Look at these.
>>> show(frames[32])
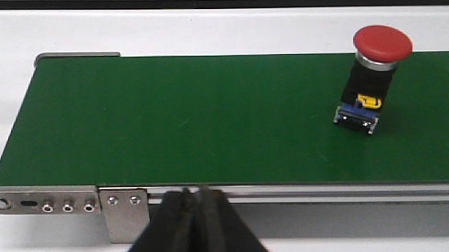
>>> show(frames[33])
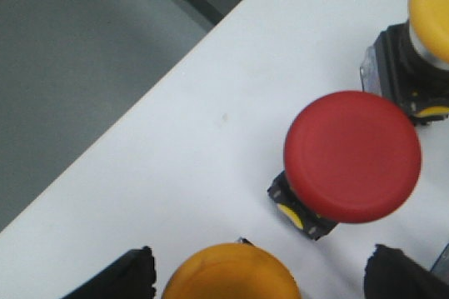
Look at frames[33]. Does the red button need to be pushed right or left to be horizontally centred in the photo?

left

